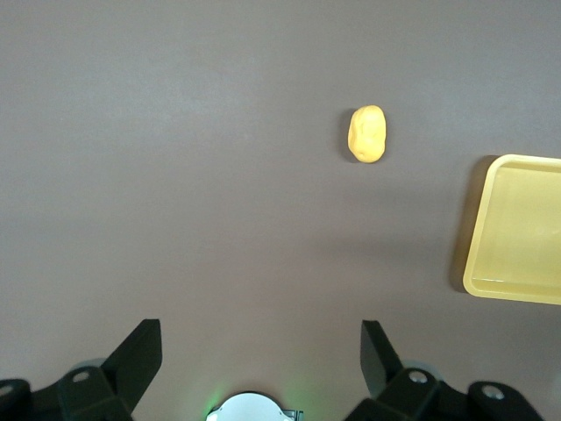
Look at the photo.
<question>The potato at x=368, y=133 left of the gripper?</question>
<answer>No.</answer>
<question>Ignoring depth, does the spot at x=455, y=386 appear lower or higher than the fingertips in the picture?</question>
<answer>Lower.</answer>
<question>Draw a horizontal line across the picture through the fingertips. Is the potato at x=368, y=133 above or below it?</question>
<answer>Above.</answer>
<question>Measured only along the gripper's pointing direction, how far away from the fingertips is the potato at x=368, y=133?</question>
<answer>Around 36.7 cm.</answer>
